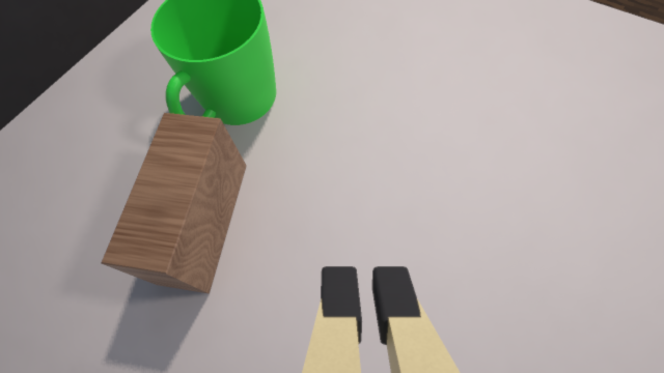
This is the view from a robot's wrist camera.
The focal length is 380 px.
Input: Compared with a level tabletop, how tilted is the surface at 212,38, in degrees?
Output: 84°
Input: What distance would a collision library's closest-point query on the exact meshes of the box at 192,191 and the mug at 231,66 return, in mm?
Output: 7 mm
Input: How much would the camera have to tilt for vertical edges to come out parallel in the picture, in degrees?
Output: 65°
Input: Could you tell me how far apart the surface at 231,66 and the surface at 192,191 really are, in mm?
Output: 102 mm
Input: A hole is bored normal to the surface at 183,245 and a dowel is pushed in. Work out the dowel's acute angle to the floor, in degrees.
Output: 1°
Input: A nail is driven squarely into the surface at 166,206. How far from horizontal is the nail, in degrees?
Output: 90°
